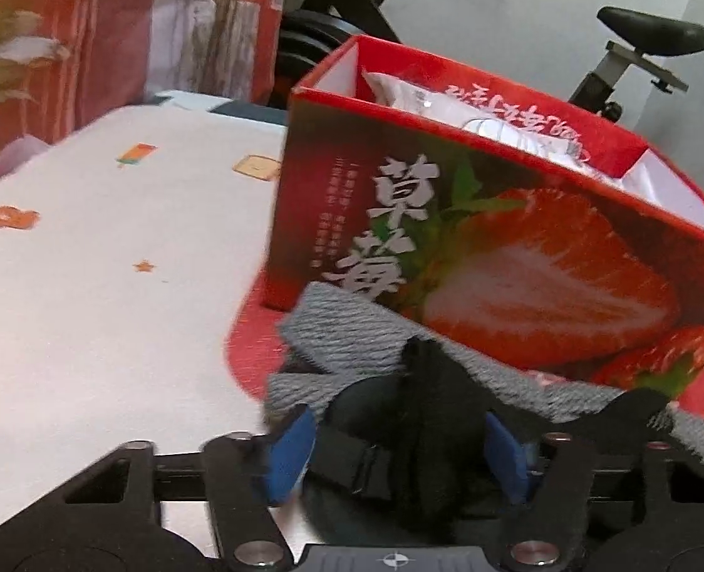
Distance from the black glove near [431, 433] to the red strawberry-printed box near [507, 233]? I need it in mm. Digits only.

107

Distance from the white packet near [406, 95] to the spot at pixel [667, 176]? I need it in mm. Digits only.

240

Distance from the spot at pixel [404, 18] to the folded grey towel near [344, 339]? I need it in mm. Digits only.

1076

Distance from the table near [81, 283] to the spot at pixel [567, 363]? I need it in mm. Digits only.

296

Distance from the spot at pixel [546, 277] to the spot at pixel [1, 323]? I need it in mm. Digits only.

297

